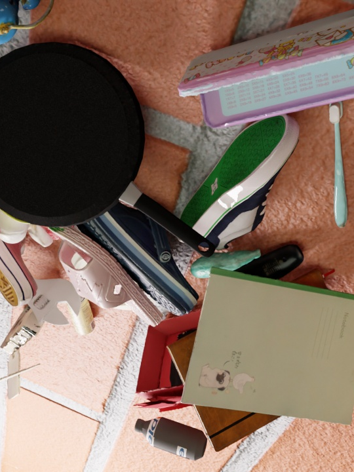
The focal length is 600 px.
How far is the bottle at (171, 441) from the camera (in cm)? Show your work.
Opposite edges: (135, 423), (206, 448)
Physical span across the line of sight ≈ 11.4 cm
Span in pixels = √((206 − 135)² + (448 − 423)²) = 75 px
Depth = focal length × physical span ÷ span in pixels = 600 × 11.4 ÷ 75 = 91.2 cm
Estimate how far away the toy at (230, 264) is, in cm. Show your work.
Opposite edges: (190, 271), (260, 251)
Physical span across the line of sight ≈ 10.0 cm
Span in pixels = √((260 − 190)² + (271 − 251)²) = 73 px
Depth = focal length × physical span ÷ span in pixels = 600 × 10.0 ÷ 73 = 82.2 cm
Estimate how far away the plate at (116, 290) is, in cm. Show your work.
Opposite edges: (64, 264), (139, 315)
Physical span across the line of sight ≈ 14.6 cm
Span in pixels = √((139 − 64)² + (315 − 264)²) = 91 px
Depth = focal length × physical span ÷ span in pixels = 600 × 14.6 ÷ 91 = 96.3 cm
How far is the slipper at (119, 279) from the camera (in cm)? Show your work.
Opposite edges: (62, 227), (161, 321)
Physical span across the line of sight ≈ 19.7 cm
Span in pixels = √((161 − 62)² + (321 − 227)²) = 137 px
Depth = focal length × physical span ÷ span in pixels = 600 × 19.7 ÷ 137 = 86.3 cm
